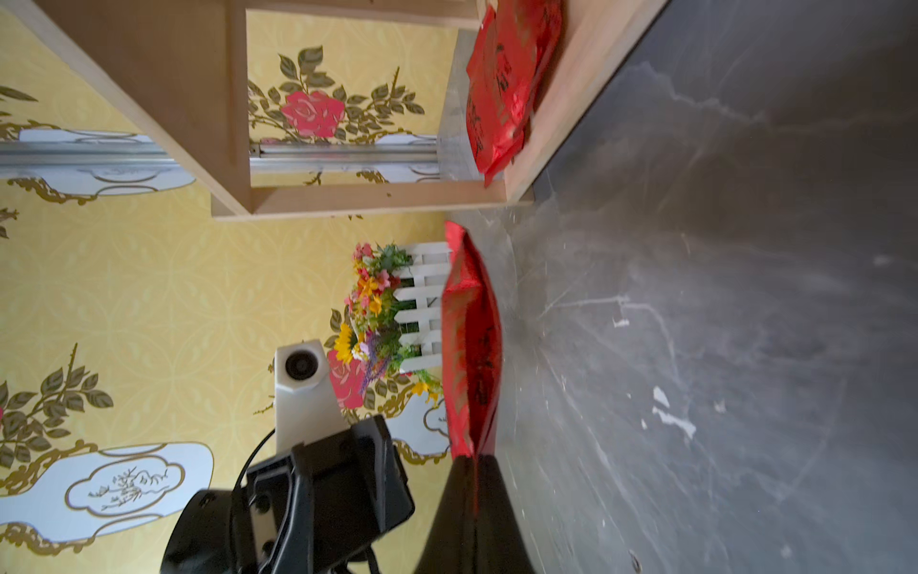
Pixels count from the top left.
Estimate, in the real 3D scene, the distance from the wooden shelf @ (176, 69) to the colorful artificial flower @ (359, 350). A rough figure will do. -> 43 cm
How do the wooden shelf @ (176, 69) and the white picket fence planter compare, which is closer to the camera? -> the wooden shelf
